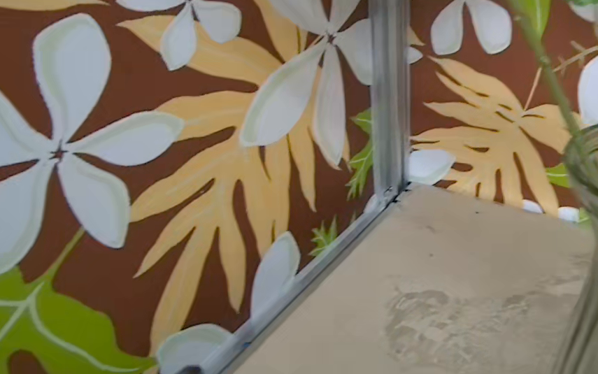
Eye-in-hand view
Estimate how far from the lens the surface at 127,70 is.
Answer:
Roughly 35 cm from the viewpoint.
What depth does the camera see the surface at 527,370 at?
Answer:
Somewhere near 34 cm.
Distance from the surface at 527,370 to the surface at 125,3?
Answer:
My estimate is 37 cm.
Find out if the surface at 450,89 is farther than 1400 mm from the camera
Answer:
No
